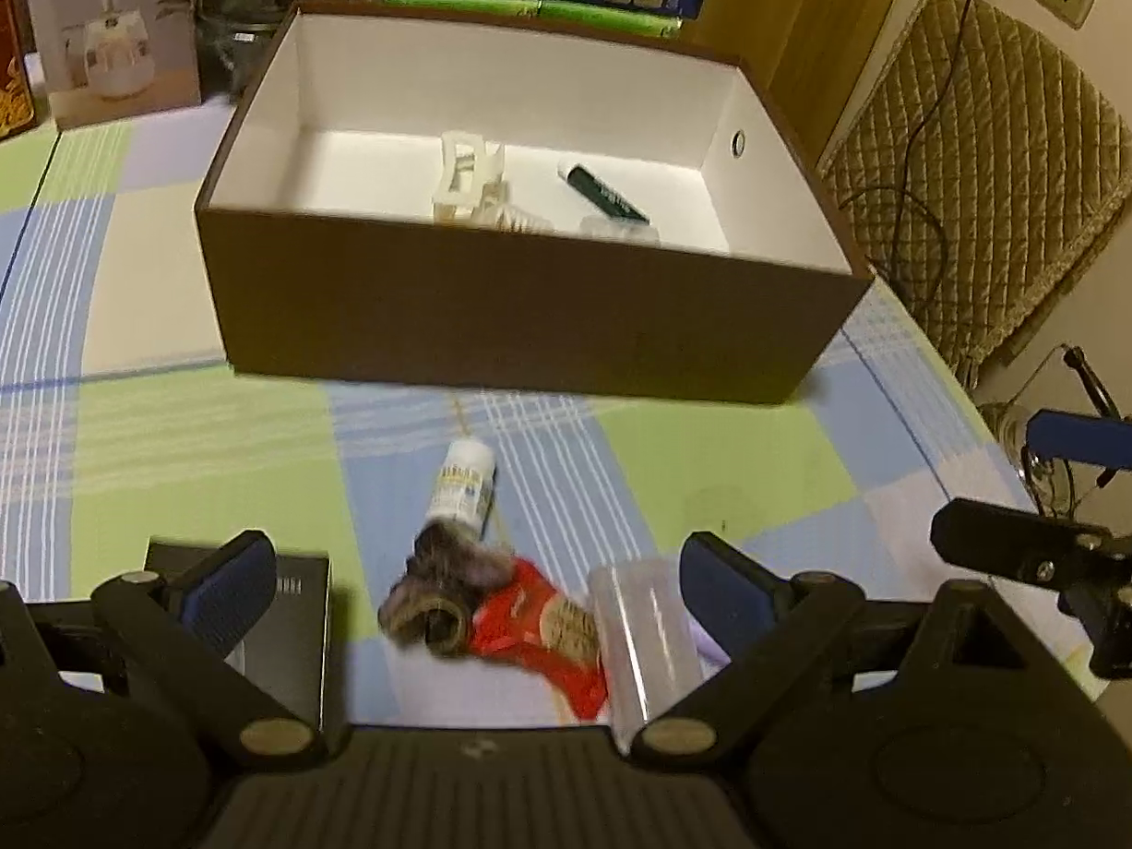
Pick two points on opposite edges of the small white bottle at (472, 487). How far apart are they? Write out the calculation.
True size ≈ 2.9 cm
Edge pixels: (436, 478), (493, 493)
Size in the image = sqrt((493 - 436)^2 + (493 - 478)^2) = 59 px
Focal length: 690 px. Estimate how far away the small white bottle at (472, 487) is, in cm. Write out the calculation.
Depth = focal length * true size / size in the image = 690 * 2.9 / 59 = 33.9 cm
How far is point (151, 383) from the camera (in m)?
0.36
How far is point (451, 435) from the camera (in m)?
0.37
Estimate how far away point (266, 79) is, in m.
0.38
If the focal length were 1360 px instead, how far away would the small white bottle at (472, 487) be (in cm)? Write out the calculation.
Depth = focal length * true size / size in the image = 1360 * 2.9 / 59 = 66.8 cm
